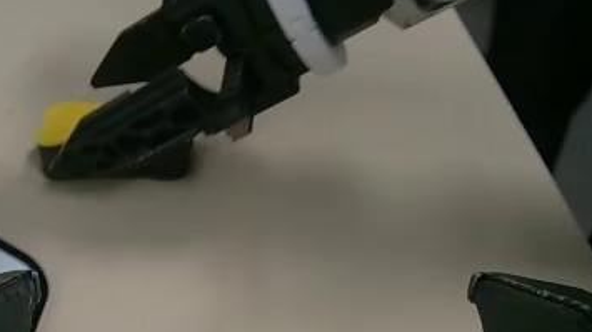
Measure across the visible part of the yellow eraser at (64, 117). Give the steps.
Real span ≈ 2.9 cm
Edge pixels: (37, 146), (81, 100)
Span in the image = √((81 - 37)² + (146 - 100)²) = 64 px
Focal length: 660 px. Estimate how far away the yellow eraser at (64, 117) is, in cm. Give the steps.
Distance from the camera = focal length × real span / span in the image = 660 × 2.9 / 64 = 29.9 cm
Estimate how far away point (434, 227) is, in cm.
26.6
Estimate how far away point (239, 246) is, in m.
0.259
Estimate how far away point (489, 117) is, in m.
0.332
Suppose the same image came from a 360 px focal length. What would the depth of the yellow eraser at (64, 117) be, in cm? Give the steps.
Distance from the camera = focal length × real span / span in the image = 360 × 2.9 / 64 = 16.3 cm
